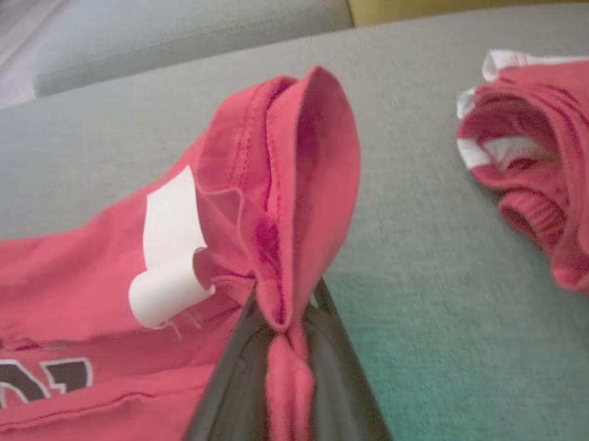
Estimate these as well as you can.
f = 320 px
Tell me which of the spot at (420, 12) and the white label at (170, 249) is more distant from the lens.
Between the spot at (420, 12) and the white label at (170, 249), the more distant from the lens is the spot at (420, 12).
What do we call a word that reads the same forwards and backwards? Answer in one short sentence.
Such a word is called a palindrome.
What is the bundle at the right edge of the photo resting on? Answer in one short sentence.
The bundle is resting on a grey, fabric-covered surface.
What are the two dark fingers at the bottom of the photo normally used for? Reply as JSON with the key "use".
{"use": "gripping and picking up objects"}
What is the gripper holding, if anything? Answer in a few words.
A pinched fold of red cloth
